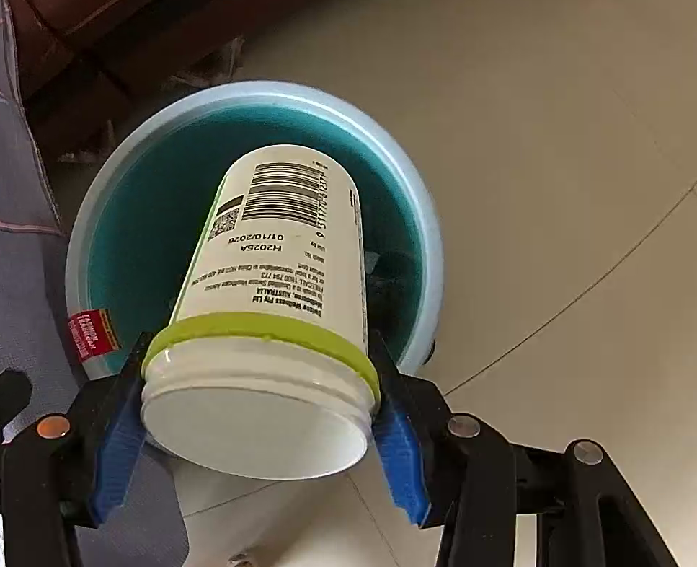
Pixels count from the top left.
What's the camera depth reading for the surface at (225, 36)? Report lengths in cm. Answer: About 59.1 centimeters.
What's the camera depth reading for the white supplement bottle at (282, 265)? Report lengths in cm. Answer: About 9.9 centimeters.
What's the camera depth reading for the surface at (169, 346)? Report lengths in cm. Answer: About 8.8 centimeters.
